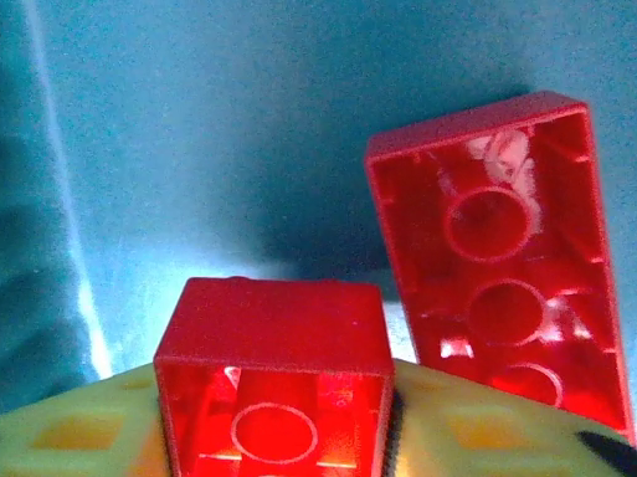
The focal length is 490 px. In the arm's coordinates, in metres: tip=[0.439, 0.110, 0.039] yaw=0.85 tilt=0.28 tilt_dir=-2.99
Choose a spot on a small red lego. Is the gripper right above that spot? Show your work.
Small red lego: pixel (272, 327)
Where the gripper would land: (281, 381)
Error right in the image: about 0.001 m
Error up in the image: about 0.020 m
Image right, in the arm's axes = (cos(yaw), sin(yaw)) = (cos(0.85), sin(0.85)) = (0.660, 0.751)
Image up, in the arm's axes = (-sin(yaw), cos(yaw)) = (-0.751, 0.660)
Move = error right * image right + error up * image up = 0.001 * (0.660, 0.751) + 0.020 * (-0.751, 0.660) = (-0.014, 0.014) m
New position = tip + move = (0.439, 0.110) + (-0.014, 0.014) = (0.425, 0.124) m
Distance to move = sqrt((-0.014)^2 + 0.014^2) = 0.01980 m
Lined up (within 0.02 m)? 0.01980 < 0.02, so yes
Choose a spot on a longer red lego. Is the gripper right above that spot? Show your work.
Longer red lego: pixel (502, 265)
Where the gripper would land: (281, 381)
Error right in the image: about 0.038 m
Error up in the image: about 0.025 m
Image right, in the arm's axes = (cos(yaw), sin(yaw)) = (cos(0.85), sin(0.85)) = (0.660, 0.751)
Image up, in the arm's axes = (-sin(yaw), cos(yaw)) = (-0.751, 0.660)
Move = error right * image right + error up * image up = 0.038 * (0.660, 0.751) + 0.025 * (-0.751, 0.660) = (0.006, 0.045) m
New position = tip + move = (0.439, 0.110) + (0.006, 0.045) = (0.445, 0.155) m
Distance to move = sqrt(0.006^2 + 0.045^2) = 0.045 m
Lined up (within 0.02 m)? 0.045 >= 0.02, so no
